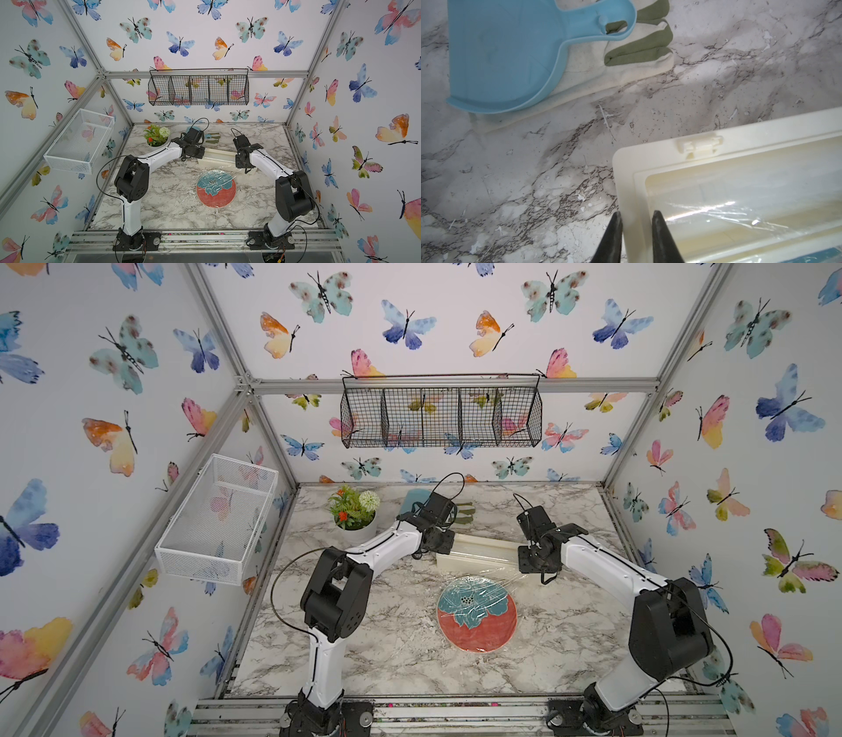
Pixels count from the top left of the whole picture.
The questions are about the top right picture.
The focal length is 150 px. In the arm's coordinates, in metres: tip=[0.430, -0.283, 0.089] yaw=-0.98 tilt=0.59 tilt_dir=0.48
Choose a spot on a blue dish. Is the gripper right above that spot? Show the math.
Blue dish: at (500, 53)
Going straight down, the gripper lands at: (633, 217)
Gap right in the image ≈ -0.142 m
Gap up in the image ≈ 0.141 m
Image right, in the arm's axes = (cos(yaw), sin(yaw)) = (cos(-0.98), sin(-0.98)) = (0.557, -0.830)
Image up, in the arm's axes = (-sin(yaw), cos(yaw)) = (0.830, 0.557)
Move = gap right × image right + gap up × image up = -0.142 × (0.557, -0.830) + 0.141 × (0.830, 0.557) = (0.038, 0.196) m
New position = tip + move = (0.430, -0.283) + (0.038, 0.196) = (0.468, -0.087) m
Length of the move = √(0.038² + 0.196²) = 0.200 m
Lined up (within 0.02 m)? 0.200 ≥ 0.02, so no
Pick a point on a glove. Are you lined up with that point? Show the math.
Glove: at (625, 63)
Going straight down, the gripper lands at: (633, 217)
Gap right in the image ≈ -0.004 m
Gap up in the image ≈ 0.135 m
Image right, in the arm's axes = (cos(yaw), sin(yaw)) = (cos(-0.98), sin(-0.98)) = (0.557, -0.830)
Image up, in the arm's axes = (-sin(yaw), cos(yaw)) = (0.830, 0.557)
Move = gap right × image right + gap up × image up = -0.004 × (0.557, -0.830) + 0.135 × (0.830, 0.557) = (0.110, 0.079) m
New position = tip + move = (0.430, -0.283) + (0.110, 0.079) = (0.540, -0.204) m
Length of the move = √(0.110² + 0.079²) = 0.135 m
Lined up (within 0.02 m)? 0.135 ≥ 0.02, so no
